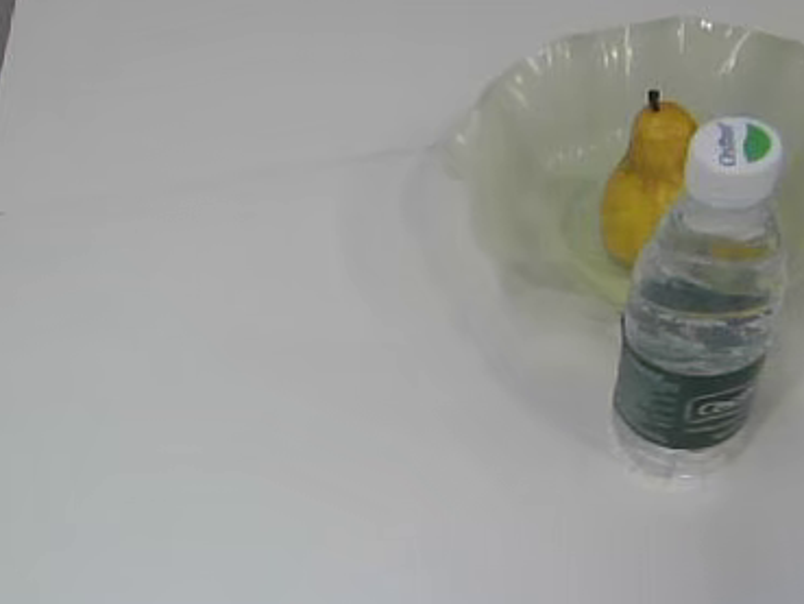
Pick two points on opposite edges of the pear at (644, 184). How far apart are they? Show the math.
Actual span ≈ 8.0 cm
Edges: (613, 255), (679, 108)
Apparent span = √((679 - 613)² + (255 - 108)²) = 161 px
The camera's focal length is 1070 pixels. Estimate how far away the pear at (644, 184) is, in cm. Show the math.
Depth = focal length · actual span / apparent span = 1070 · 8.0 / 161 = 53.2 cm
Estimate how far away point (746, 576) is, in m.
0.478
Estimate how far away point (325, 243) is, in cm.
65.3
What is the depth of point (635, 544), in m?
0.498
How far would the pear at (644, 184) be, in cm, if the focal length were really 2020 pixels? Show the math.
Depth = focal length · actual span / apparent span = 2020 · 8.0 / 161 = 100.4 cm
